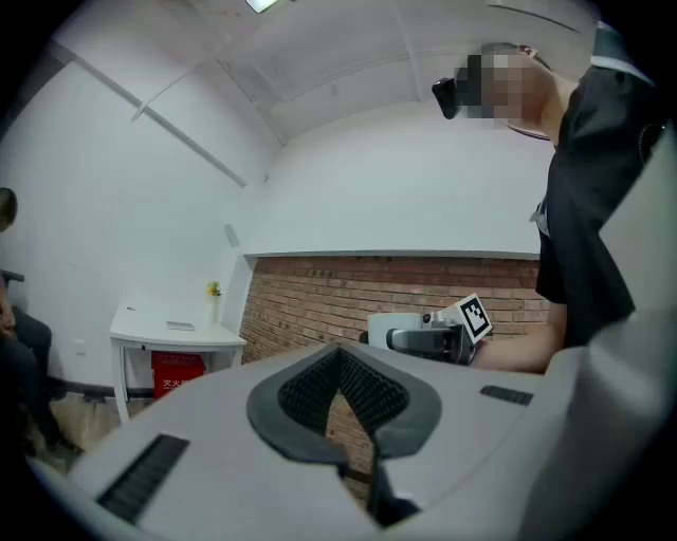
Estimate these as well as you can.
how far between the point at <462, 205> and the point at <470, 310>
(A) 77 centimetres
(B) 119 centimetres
(A)
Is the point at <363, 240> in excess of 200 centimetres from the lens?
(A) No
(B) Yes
(A)
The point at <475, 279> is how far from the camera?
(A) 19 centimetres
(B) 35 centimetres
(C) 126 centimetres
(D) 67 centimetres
(D)
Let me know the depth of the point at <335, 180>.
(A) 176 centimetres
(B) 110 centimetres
(B)
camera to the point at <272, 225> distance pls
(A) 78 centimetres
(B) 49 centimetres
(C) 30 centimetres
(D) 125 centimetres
(D)
